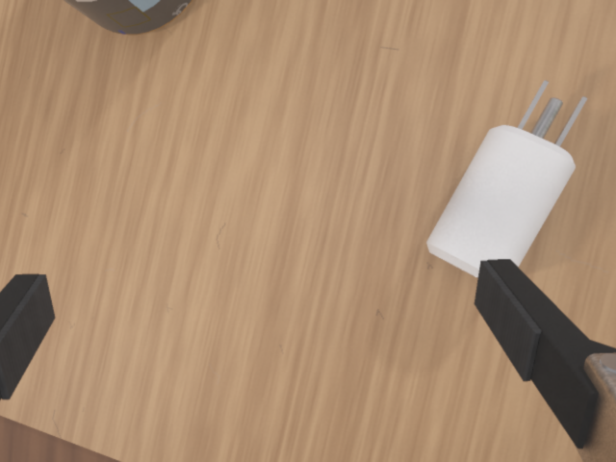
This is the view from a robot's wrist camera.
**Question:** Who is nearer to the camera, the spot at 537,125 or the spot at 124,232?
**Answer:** spot at 537,125

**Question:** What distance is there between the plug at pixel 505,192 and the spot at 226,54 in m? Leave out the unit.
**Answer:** 0.128

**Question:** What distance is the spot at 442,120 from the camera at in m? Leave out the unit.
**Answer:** 0.221

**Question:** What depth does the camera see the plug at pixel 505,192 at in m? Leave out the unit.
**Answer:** 0.184

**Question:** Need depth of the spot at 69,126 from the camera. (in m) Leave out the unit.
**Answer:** 0.256

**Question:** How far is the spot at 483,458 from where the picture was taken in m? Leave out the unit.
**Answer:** 0.212

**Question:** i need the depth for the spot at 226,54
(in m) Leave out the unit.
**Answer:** 0.241

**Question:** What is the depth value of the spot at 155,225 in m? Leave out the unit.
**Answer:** 0.244

